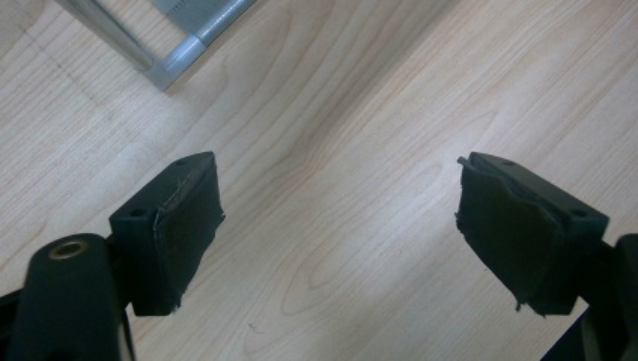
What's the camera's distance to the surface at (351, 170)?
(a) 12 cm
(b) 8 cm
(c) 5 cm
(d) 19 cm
d
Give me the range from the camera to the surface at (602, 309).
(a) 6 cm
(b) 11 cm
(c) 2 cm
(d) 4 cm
a
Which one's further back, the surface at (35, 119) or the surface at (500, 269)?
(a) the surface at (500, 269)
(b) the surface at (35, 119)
b
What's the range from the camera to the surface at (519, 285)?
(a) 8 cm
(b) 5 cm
a
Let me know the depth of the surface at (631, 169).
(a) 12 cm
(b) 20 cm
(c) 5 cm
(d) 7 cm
b
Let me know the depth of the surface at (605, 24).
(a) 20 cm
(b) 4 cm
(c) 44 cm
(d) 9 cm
a
